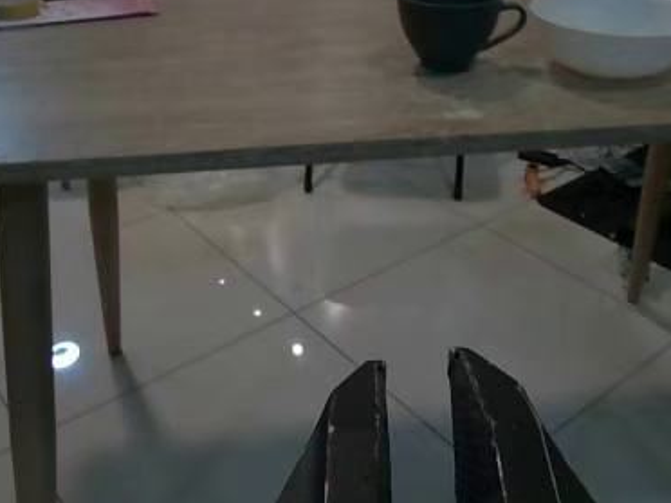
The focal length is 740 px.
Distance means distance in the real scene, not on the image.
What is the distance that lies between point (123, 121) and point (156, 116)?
2.4 cm

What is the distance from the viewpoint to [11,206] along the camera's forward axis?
2.079ft

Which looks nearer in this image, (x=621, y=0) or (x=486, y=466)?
(x=486, y=466)

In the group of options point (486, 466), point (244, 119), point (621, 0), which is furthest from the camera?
point (621, 0)

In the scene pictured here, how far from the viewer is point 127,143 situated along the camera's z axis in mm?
524

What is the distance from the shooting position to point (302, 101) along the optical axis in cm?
59.0

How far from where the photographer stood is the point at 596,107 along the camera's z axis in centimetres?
57.6

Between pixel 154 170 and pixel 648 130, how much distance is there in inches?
14.06

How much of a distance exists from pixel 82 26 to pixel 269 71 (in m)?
0.242

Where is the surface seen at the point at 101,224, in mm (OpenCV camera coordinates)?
(-344, -38, 1113)

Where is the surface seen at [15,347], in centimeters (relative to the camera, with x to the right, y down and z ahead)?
(-29.3, 8.9, 68.6)

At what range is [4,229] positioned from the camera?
2.107 ft

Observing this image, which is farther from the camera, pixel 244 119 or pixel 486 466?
pixel 244 119

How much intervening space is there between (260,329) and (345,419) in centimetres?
128.7

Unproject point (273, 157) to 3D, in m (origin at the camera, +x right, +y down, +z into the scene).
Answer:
(-0.043, -0.064, 0.521)

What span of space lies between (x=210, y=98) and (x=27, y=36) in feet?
0.860

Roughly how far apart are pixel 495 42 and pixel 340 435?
0.629 metres

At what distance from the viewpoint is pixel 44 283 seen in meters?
0.681

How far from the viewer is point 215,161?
0.518 meters

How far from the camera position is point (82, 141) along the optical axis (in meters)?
0.528

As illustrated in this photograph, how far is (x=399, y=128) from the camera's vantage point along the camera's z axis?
54.1 cm

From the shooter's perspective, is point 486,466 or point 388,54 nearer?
point 486,466

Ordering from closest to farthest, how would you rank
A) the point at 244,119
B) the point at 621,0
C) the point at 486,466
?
the point at 486,466 < the point at 244,119 < the point at 621,0
